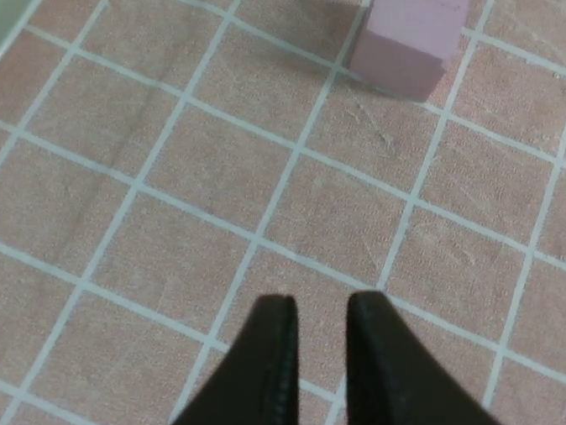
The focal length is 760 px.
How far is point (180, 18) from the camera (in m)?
0.31
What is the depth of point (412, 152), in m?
0.30
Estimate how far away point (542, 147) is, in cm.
30.6
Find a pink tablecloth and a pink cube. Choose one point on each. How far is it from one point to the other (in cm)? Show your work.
Pink tablecloth: at (490, 217), depth ≈ 29.2 cm
Pink cube: at (413, 39), depth ≈ 27.8 cm
Gap in the image plane ≈ 7.3 cm
Depth gap = 29.2 − 27.8 = 1.4 cm
Total distance = √(gap in the image plane² + depth gap²) = √(7.3² + 1.4²) = 7.4 cm
